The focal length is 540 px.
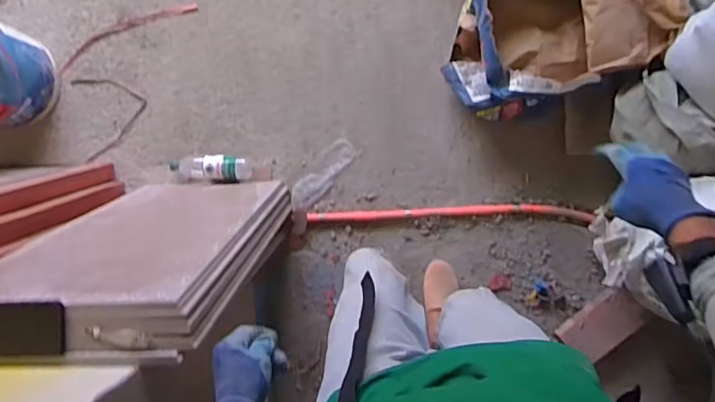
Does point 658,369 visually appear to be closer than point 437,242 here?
Yes

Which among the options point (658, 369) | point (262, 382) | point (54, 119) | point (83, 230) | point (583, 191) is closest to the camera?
point (262, 382)

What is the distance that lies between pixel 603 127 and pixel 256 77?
0.888m

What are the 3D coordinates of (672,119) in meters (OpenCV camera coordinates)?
(0.622, -0.161, 1.074)

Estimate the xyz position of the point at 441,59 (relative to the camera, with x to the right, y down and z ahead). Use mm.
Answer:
(216, -362, 1393)

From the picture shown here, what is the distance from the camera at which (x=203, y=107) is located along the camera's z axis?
1.480 meters

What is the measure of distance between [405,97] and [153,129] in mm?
694

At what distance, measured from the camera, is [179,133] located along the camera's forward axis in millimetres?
1494

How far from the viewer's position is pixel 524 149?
1.369 metres

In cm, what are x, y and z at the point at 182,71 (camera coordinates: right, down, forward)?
(-47.5, -35.0, 147.4)

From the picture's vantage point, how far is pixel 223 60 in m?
1.453

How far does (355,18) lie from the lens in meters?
1.397

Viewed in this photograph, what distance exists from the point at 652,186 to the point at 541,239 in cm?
79.2

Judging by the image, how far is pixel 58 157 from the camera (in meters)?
1.517

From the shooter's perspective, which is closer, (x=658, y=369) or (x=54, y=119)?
(x=658, y=369)

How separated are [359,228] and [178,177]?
508mm

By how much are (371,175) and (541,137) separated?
44.0 centimetres

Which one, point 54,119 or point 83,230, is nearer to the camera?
point 83,230

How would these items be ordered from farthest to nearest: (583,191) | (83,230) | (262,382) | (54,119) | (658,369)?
1. (54,119)
2. (583,191)
3. (658,369)
4. (83,230)
5. (262,382)

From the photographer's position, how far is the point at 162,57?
147.2 cm

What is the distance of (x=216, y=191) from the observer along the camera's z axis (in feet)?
4.550

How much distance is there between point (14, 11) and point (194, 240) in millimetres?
1004

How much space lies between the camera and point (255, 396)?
63.3 cm
